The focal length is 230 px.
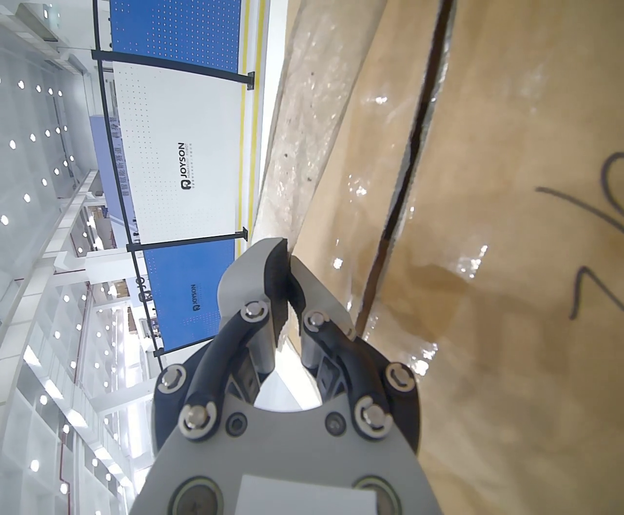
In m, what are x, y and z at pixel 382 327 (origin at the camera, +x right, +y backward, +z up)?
(0.124, -0.326, -0.095)

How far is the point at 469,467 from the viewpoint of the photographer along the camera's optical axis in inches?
9.87

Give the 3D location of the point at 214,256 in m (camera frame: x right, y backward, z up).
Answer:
(-0.940, -2.691, 0.044)

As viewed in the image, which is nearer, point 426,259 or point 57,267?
point 426,259

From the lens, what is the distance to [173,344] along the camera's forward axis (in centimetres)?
290.0

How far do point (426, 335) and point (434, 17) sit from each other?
0.33m

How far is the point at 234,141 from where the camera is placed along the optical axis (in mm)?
2256

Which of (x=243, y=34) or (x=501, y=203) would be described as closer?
(x=501, y=203)

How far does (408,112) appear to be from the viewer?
0.24 meters

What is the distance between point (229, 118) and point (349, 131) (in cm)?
225.7

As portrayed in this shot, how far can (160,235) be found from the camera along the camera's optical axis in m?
2.25

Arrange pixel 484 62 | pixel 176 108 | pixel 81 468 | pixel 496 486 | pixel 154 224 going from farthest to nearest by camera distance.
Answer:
pixel 81 468, pixel 154 224, pixel 176 108, pixel 496 486, pixel 484 62

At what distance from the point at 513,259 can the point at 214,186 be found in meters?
2.48

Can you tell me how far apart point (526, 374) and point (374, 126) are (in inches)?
12.00

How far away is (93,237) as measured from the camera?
9.59 m

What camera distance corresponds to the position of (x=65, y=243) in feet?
26.58

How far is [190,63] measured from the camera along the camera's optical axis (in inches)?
69.06

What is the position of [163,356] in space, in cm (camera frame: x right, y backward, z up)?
(-168.3, -289.7, -122.9)

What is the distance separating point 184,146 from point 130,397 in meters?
10.08

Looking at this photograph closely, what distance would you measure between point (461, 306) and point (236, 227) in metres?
2.65

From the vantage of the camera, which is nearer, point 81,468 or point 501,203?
point 501,203

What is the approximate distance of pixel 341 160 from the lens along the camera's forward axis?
0.33 metres

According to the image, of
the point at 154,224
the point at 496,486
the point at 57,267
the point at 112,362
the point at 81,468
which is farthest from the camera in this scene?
the point at 112,362
